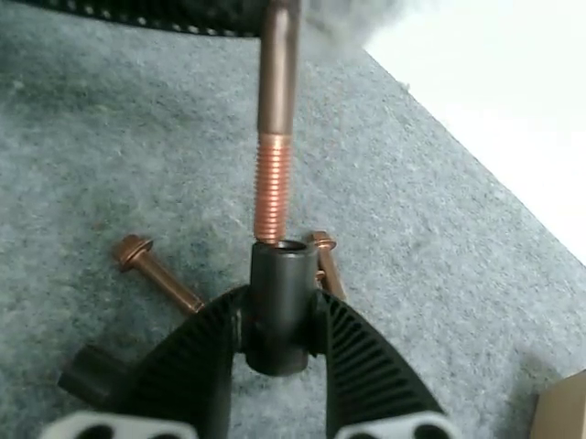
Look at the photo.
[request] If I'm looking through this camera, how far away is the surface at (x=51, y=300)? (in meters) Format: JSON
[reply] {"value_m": 0.171}
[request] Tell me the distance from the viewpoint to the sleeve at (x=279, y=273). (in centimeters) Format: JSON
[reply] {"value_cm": 11.6}
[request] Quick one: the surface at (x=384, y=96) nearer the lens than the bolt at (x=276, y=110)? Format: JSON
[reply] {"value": false}
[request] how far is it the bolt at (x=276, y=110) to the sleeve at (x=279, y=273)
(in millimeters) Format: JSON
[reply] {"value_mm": 46}
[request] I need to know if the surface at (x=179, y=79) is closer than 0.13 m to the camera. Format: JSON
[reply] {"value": false}
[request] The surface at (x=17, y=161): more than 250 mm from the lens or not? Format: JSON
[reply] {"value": false}
